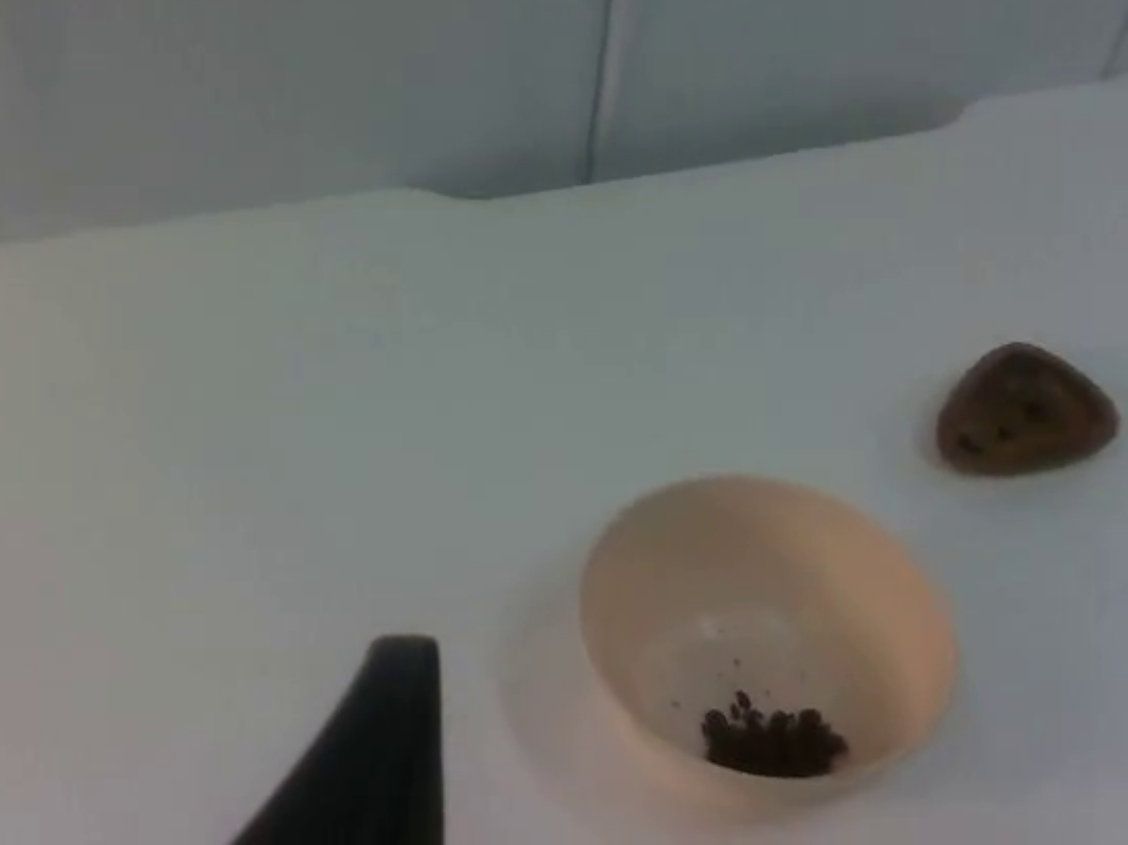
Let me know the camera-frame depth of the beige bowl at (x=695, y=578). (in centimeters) 55 cm.
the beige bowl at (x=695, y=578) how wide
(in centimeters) 13 cm.
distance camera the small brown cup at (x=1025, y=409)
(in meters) 0.64 m.
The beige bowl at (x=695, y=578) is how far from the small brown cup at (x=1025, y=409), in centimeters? 22 cm.
